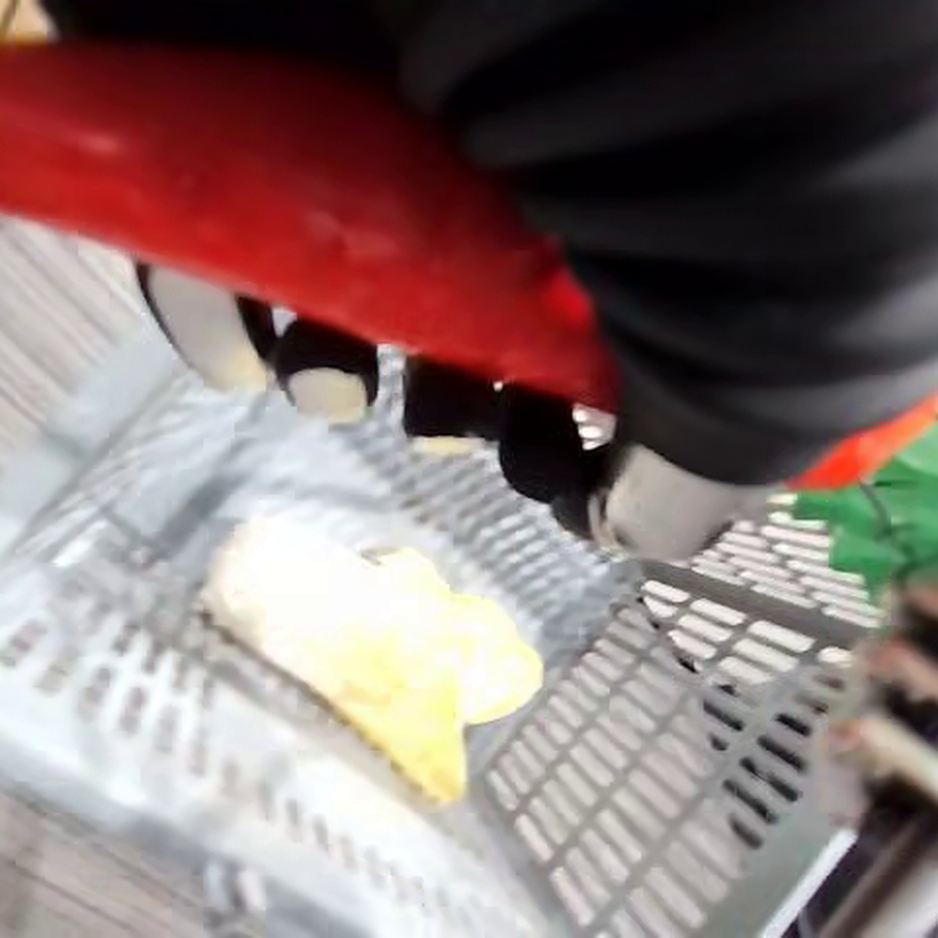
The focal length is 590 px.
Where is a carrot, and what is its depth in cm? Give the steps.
Location: (255, 196)
Endpoints: (243, 292), (322, 66)
Size in pixels = √((322 − 243)² + (292 − 66)²) = 239 px
Real size ≈ 2.7 cm
Distance from the camera = focal length × real size / size in pixels = 590 × 2.7 / 239 = 6.7 cm
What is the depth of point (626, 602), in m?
0.386
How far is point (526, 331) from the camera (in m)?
0.082
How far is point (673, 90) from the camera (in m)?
0.043
